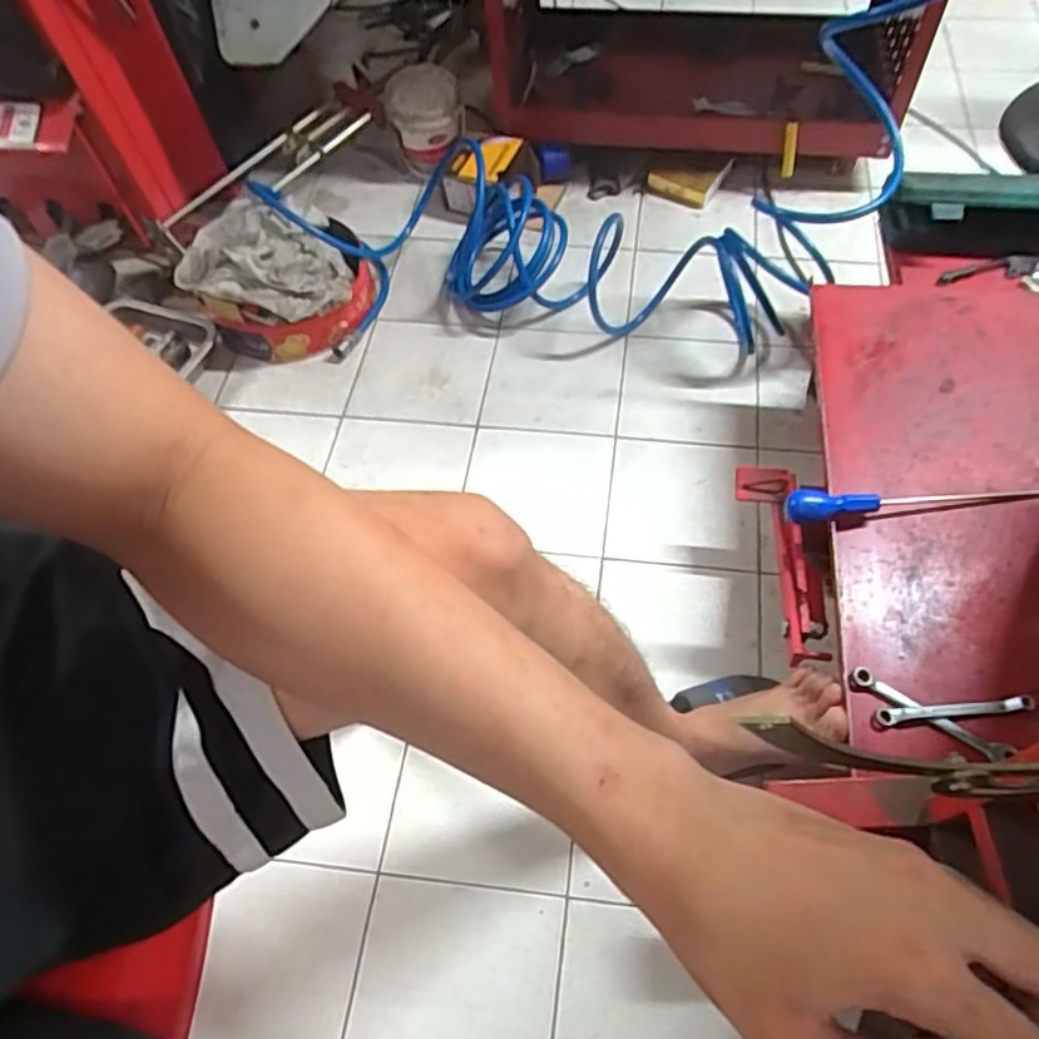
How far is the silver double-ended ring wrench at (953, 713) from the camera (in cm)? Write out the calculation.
Edges: (873, 719), (1033, 701)
Real size across the line of sight: about 14.2 cm
Apparent size = sqrt((1033 - 873)^2 + (719 - 701)^2) = 161 px
Focal length: about 720 px
Depth = focal length * real size / apparent size = 720 * 14.2 / 161 = 63.5 cm
